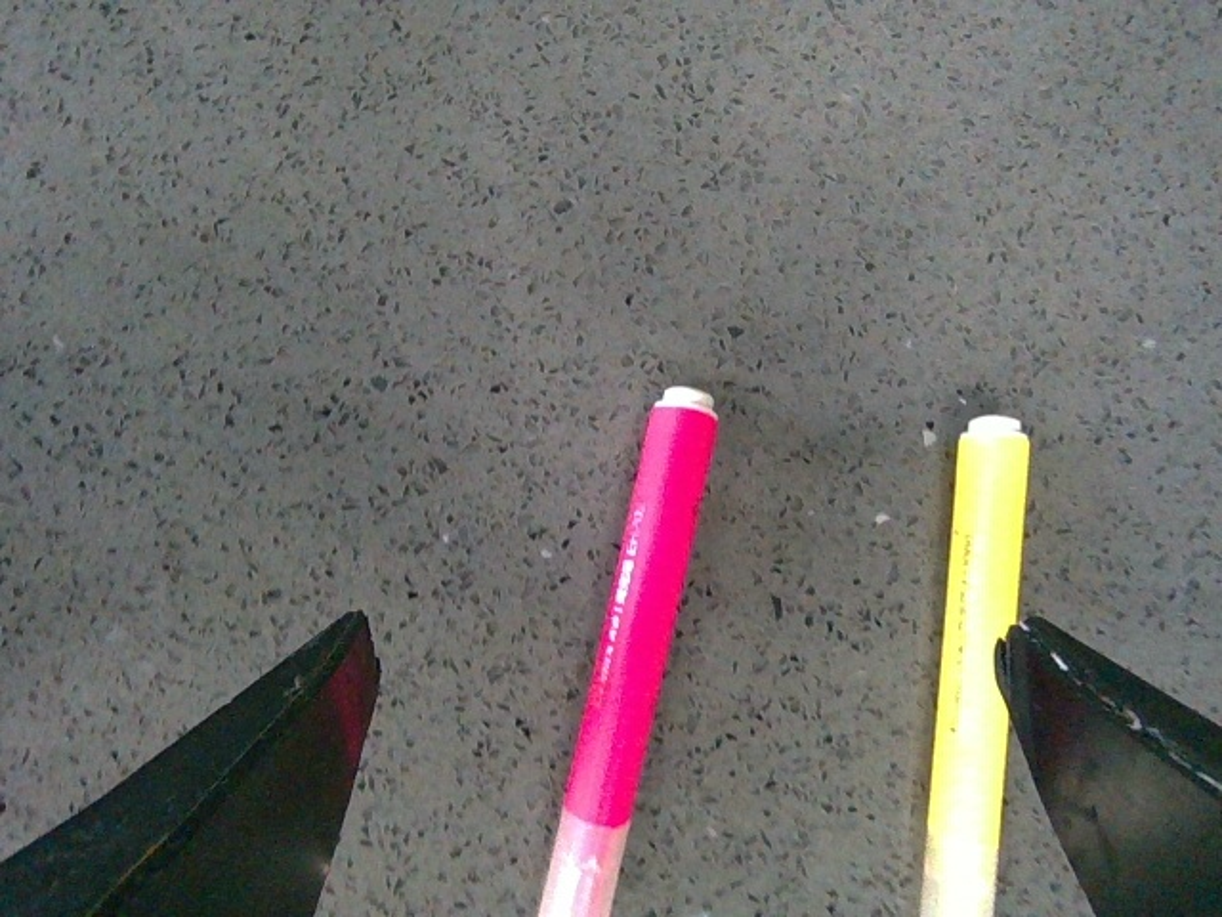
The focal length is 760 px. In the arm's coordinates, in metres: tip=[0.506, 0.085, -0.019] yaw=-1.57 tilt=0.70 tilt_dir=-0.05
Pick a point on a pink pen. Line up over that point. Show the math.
Pink pen: pixel (648, 619)
Where the gripper would land: (635, 624)
Gap right in the image ≈ 0.002 m
Gap up in the image ≈ 0.001 m
Image right, in the arm's axes = (cos(yaw), sin(yaw)) = (cos(-1.57), sin(-1.57)) = (0.001, -1.000)
Image up, in the arm's axes = (-sin(yaw), cos(yaw)) = (1.000, 0.001)
Move = gap right * image right + gap up * image up = 0.002 * (0.001, -1.000) + 0.001 * (1.000, 0.001) = (0.001, -0.002) m
Target = tip + move = (0.506, 0.085) + (0.001, -0.002) = (0.507, 0.083) m
Length of the move = sqrt(0.001^2 + (-0.002)^2) = 0.002 m
Already lined up (within 0.02 m)? 0.002 < 0.02, so yes
